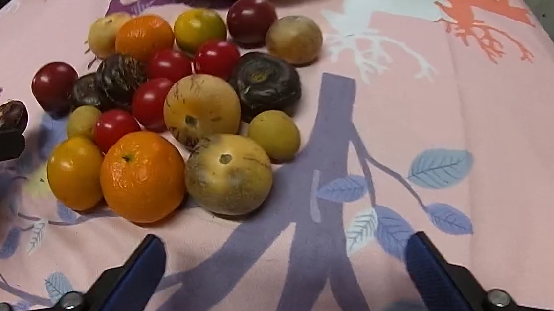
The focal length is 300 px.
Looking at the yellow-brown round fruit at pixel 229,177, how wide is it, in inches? about 1.6 inches
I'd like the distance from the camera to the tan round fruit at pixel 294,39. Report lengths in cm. about 19.5 centimeters
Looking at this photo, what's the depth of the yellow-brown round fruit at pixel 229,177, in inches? about 5.0 inches
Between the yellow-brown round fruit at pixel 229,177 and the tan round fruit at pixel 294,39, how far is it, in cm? about 11.5 centimeters
